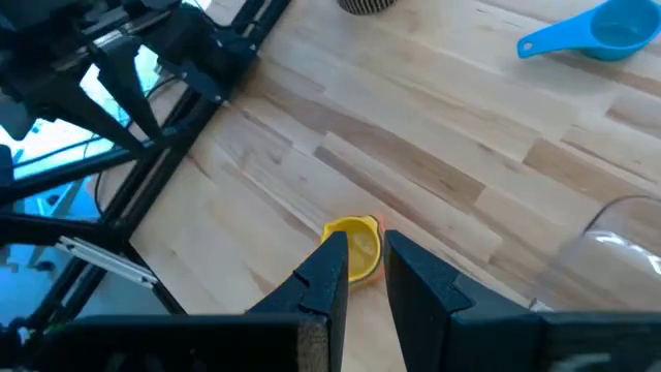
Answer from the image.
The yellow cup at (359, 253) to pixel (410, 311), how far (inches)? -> 12.8in
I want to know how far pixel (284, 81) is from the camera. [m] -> 0.565m
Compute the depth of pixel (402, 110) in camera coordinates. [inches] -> 18.7in
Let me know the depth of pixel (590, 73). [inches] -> 15.6in
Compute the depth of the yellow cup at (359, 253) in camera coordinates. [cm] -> 40.2cm
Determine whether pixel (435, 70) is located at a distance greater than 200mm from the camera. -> yes
